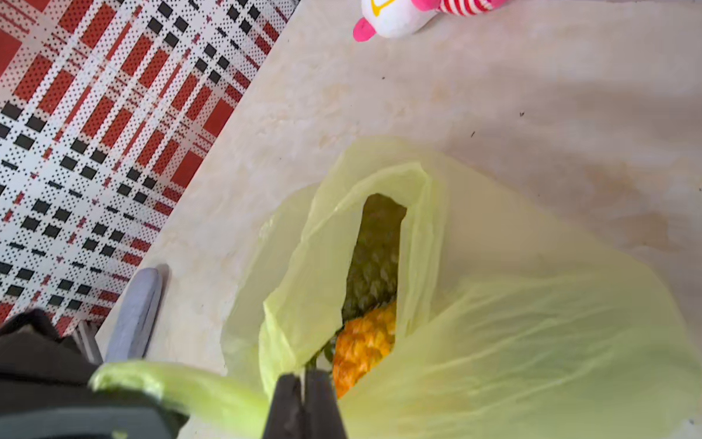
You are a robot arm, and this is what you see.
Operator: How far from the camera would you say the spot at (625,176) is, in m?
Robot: 0.356
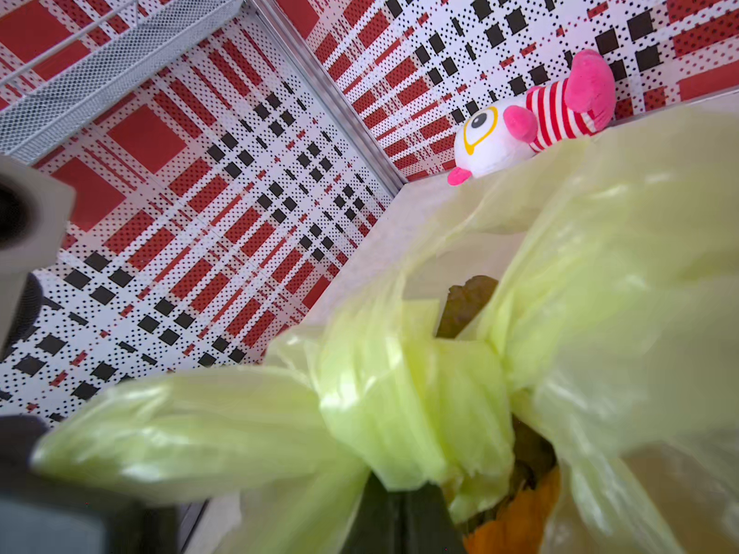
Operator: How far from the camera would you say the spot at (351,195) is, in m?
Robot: 0.685
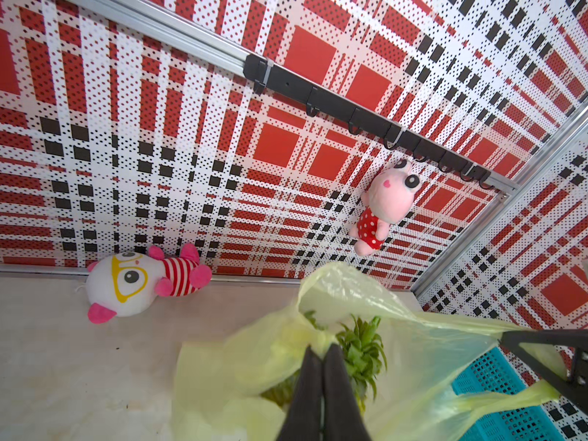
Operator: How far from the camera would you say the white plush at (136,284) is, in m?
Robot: 0.463
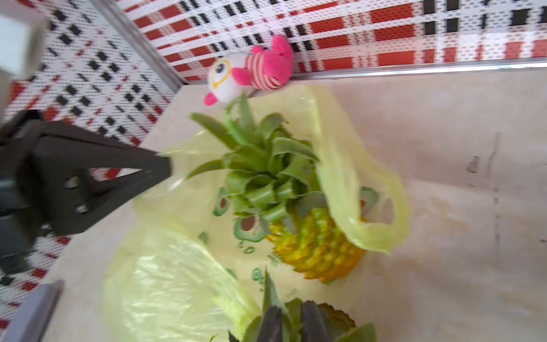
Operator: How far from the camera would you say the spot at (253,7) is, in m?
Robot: 0.532
